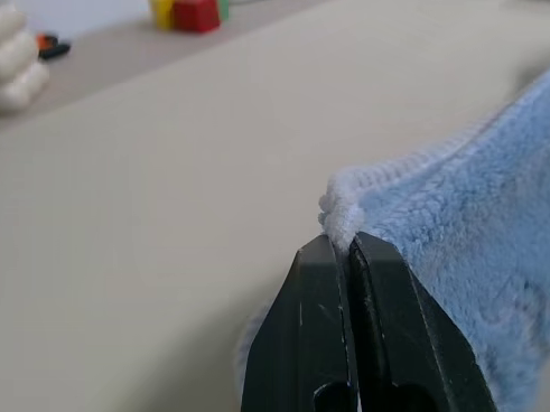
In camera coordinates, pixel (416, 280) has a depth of 7.3 cm.
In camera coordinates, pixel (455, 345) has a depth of 6.3 cm.
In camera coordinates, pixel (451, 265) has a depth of 11.5 cm.
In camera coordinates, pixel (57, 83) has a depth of 44.4 cm.
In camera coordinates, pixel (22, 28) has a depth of 40.4 cm.
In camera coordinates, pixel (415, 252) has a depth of 10.4 cm.
